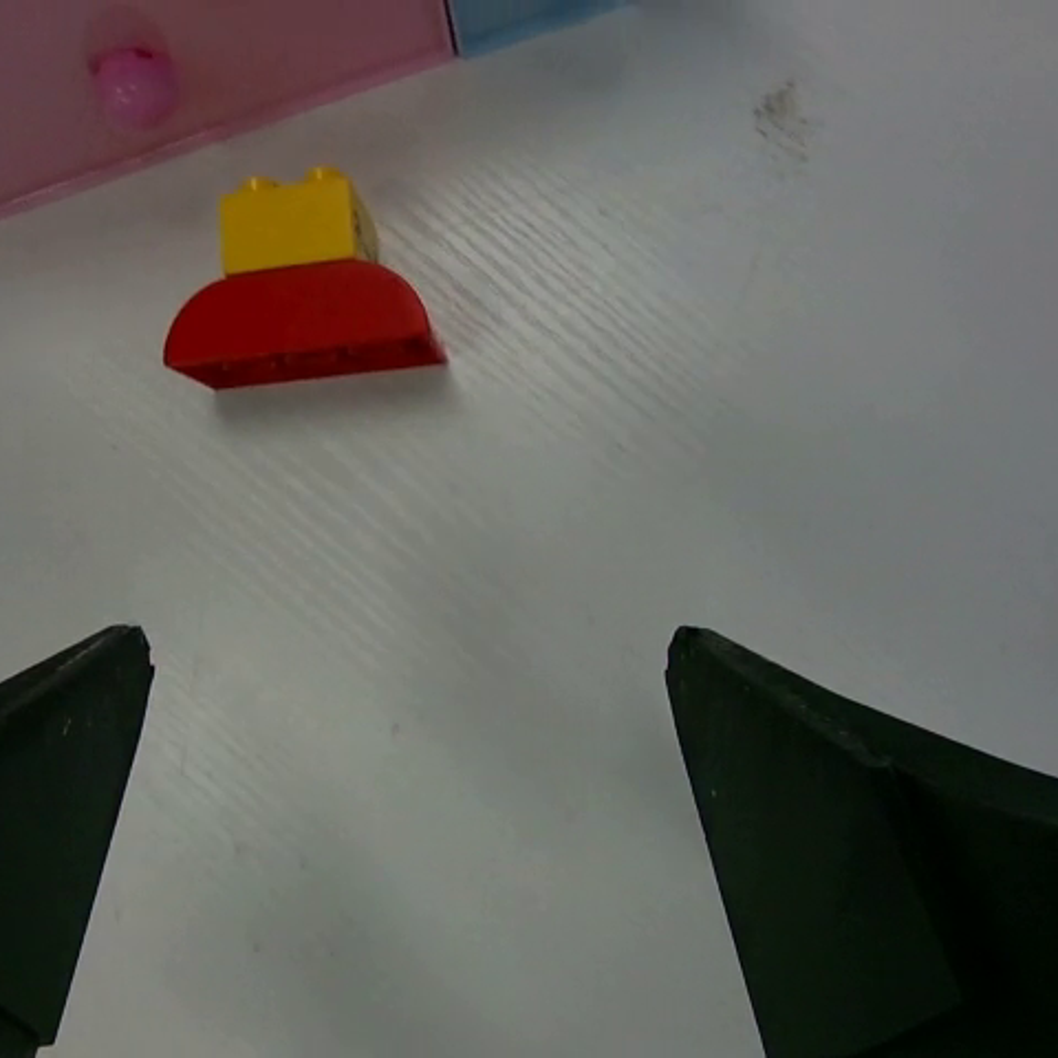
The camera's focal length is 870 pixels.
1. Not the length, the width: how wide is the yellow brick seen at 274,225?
around 0.7 in
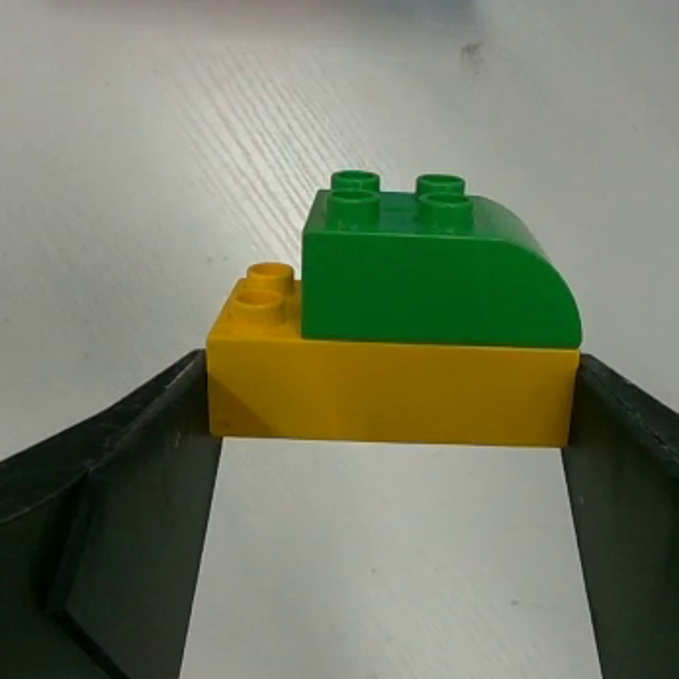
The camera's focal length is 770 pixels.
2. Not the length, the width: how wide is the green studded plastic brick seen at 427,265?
around 1.6 in
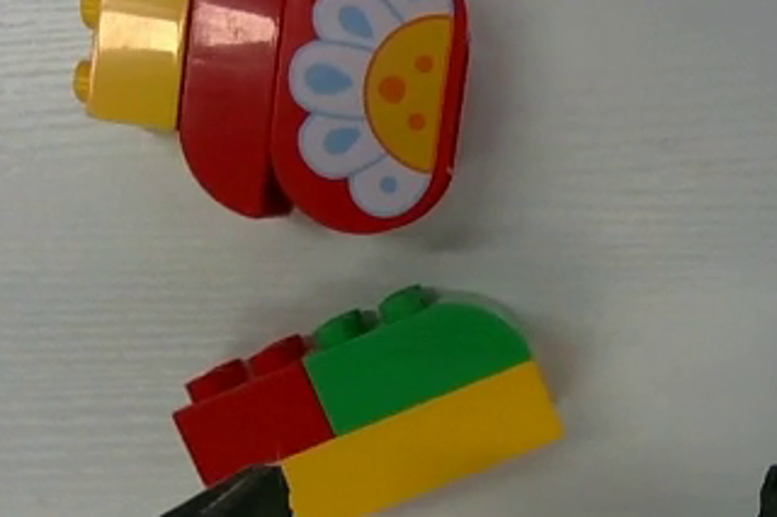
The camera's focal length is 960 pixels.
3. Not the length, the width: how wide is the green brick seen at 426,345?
around 1.0 in
